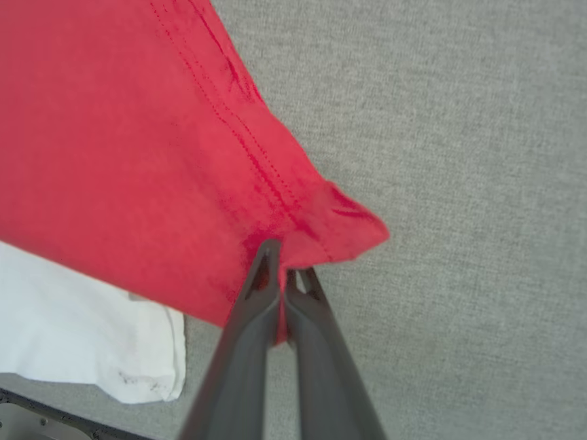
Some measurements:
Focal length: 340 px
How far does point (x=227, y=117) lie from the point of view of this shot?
It's 5.8 in away.
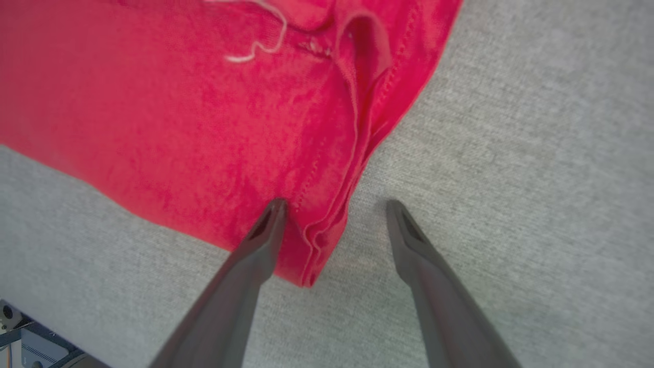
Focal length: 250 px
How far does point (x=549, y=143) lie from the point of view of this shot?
It's 3.3 in away.
